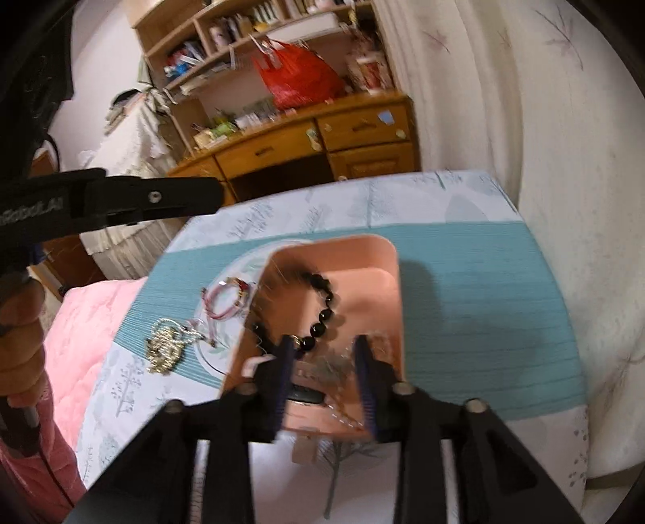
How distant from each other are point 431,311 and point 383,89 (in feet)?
3.378

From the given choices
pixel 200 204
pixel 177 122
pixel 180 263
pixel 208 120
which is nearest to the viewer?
pixel 200 204

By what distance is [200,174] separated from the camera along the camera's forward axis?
1016 mm

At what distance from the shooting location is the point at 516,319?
0.169 m

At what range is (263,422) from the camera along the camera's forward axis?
2.56 inches

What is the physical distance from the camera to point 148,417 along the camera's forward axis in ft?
0.674

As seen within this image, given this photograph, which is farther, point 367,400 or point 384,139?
point 384,139

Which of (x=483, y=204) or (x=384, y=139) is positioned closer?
(x=483, y=204)

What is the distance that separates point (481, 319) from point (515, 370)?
5.7cm

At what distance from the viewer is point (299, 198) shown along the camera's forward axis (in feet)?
1.391

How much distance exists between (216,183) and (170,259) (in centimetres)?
42.7

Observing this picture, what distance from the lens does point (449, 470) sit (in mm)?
115

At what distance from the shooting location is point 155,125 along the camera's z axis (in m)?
0.935

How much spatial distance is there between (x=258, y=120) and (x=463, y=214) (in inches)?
42.40

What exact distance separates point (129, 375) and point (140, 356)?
0.123ft

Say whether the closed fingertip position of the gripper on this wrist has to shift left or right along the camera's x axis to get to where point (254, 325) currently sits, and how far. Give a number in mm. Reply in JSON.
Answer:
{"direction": "left", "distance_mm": 61}

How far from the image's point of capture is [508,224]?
240 millimetres

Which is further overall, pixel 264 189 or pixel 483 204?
pixel 264 189

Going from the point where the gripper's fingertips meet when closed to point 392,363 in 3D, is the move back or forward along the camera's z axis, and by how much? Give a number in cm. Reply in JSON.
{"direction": "forward", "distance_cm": 5.4}

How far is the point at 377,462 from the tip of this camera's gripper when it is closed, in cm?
10.2

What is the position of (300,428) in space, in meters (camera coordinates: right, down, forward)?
(-0.018, 0.120, 0.169)

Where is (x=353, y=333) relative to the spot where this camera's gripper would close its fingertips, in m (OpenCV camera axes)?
(0.026, 0.013, 0.086)

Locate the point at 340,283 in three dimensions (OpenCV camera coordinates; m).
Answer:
(0.018, 0.006, 0.258)

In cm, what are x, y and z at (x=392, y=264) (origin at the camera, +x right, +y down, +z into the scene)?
(6.3, -1.2, 21.9)

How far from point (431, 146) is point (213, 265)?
1.854ft

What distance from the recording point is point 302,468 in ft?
0.479

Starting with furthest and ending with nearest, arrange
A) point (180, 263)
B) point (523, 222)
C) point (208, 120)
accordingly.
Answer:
1. point (208, 120)
2. point (180, 263)
3. point (523, 222)
